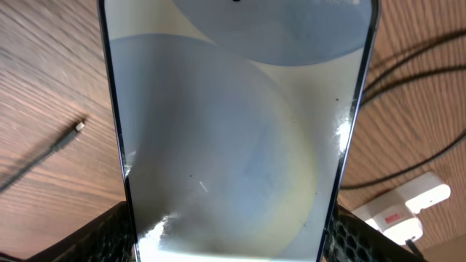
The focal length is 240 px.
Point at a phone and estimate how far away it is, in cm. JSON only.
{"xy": [237, 72], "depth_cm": 6.8}
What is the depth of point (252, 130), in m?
0.074
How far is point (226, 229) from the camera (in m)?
0.088
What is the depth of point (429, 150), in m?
0.297
